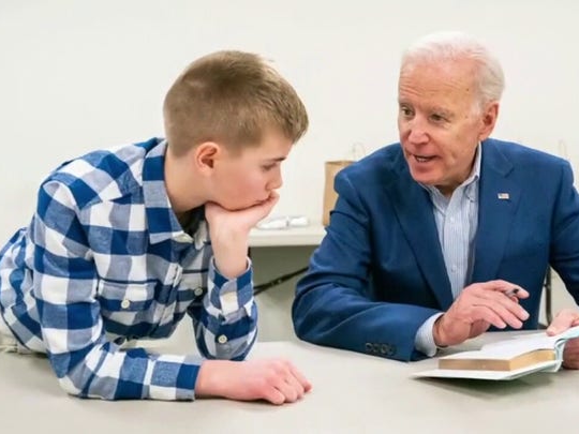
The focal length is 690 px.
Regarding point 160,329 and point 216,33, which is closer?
point 160,329

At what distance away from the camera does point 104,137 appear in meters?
3.23

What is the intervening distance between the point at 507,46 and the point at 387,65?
64 centimetres

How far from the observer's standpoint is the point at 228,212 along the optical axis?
3.77 ft

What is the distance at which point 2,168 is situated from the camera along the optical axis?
3.19 m

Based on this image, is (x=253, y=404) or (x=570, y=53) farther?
(x=570, y=53)

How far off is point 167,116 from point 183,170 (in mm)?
103

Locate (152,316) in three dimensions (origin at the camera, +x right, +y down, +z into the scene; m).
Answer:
(-0.24, 0.17, 1.21)

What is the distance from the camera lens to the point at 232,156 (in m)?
1.10

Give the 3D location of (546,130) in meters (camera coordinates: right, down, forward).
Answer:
(1.31, -0.44, 3.48)

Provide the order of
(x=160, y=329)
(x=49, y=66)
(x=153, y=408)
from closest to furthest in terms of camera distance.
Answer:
(x=153, y=408) → (x=160, y=329) → (x=49, y=66)

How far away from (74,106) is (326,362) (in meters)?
2.35

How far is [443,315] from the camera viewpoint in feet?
4.20

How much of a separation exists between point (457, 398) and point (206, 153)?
55 cm

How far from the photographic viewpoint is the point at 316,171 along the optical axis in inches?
132

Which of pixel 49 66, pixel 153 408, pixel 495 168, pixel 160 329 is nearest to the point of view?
pixel 153 408

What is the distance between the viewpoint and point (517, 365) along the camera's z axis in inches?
41.7

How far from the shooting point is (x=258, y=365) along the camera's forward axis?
107 cm

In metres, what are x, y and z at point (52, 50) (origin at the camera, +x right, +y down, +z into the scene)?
(-1.09, -0.76, 3.17)

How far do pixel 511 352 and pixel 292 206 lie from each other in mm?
2277

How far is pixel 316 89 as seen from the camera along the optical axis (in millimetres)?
3316

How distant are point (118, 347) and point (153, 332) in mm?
151

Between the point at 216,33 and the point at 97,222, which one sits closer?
the point at 97,222
